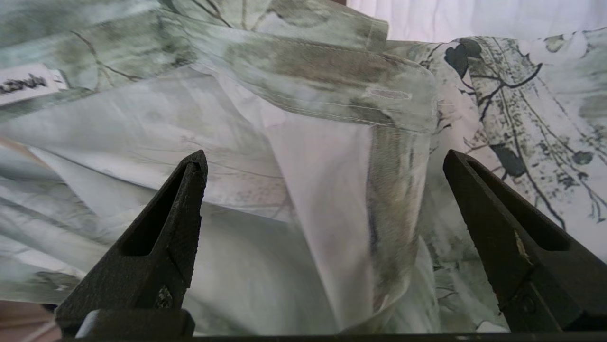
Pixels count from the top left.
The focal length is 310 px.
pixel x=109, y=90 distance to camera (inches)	6.9
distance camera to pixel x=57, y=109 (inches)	6.9
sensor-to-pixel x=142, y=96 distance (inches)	6.9
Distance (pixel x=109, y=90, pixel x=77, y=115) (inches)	0.9
